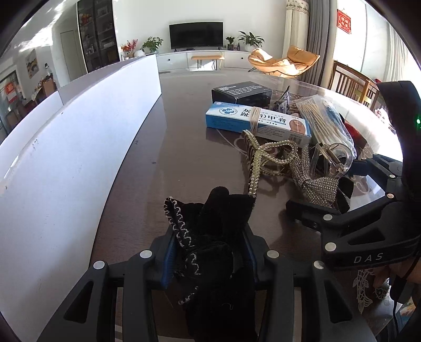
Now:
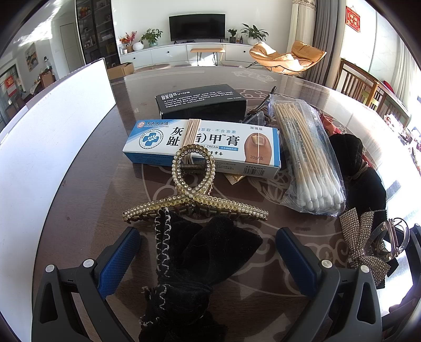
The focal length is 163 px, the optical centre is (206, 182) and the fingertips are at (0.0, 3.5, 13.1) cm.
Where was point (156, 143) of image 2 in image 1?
[233, 113]
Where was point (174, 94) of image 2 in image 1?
[226, 87]
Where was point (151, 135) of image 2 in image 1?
[228, 109]
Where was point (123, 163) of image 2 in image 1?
[193, 128]
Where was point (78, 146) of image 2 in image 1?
[143, 117]
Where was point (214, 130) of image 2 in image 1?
[270, 114]
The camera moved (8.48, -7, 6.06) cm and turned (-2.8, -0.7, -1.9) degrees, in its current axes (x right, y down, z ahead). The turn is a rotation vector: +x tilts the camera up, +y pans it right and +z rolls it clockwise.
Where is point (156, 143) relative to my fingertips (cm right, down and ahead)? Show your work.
Match in image 1: (233, 113)
Lens distortion: too large to triangulate
Depth by eye ≈ 13.8 cm
Right of the camera ≈ -4.5 cm
Down from the camera ≈ -3.5 cm
Offset = (right, down, depth) − fingertips = (-4.5, -3.5, 13.8) − (0.0, 3.5, 13.1) = (-4.5, -7.0, 0.7) cm
If I closed now, would that point be between the fingertips? no
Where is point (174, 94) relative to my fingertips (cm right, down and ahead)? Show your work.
Match in image 1: (226, 87)
Lens distortion: too large to triangulate
Depth by eye ≈ 18.2 cm
Right of the camera ≈ -4.1 cm
Down from the camera ≈ -11.2 cm
Offset = (right, down, depth) − fingertips = (-4.1, -11.2, 18.2) − (0.0, 3.5, 13.1) = (-4.1, -14.7, 5.1) cm
If I closed now, would that point be between the fingertips? no
